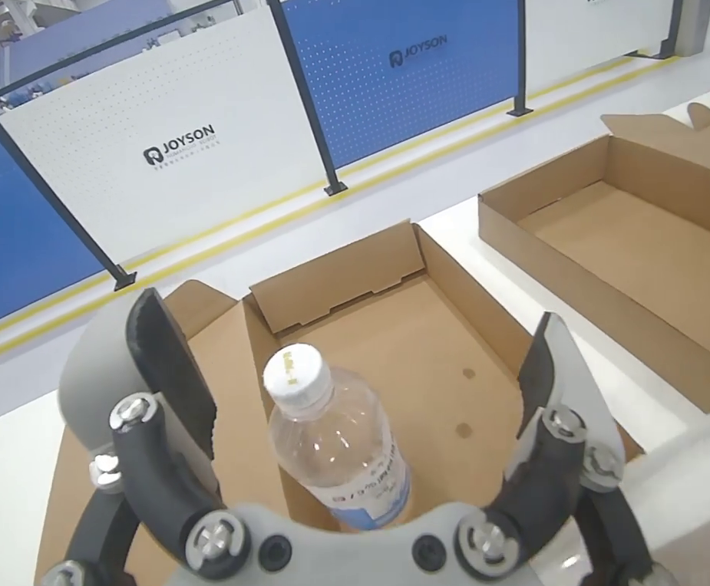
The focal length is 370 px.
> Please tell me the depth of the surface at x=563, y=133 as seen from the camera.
2.20 m.
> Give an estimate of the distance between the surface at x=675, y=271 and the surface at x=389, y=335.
0.31 m.
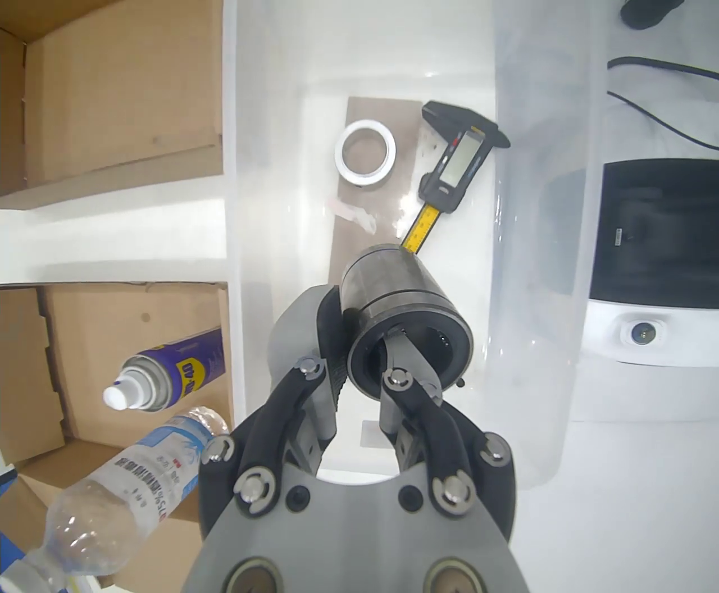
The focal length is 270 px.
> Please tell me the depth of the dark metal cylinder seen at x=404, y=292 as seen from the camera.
0.11 m.
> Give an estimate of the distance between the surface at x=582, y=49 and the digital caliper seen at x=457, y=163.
0.09 m.
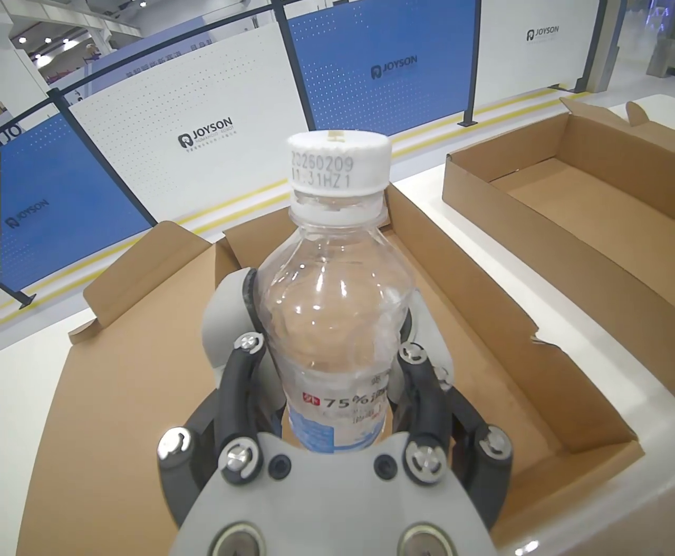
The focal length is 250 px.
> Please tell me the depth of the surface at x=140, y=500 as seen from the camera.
0.16 m.
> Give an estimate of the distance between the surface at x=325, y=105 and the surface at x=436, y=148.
0.98 m.
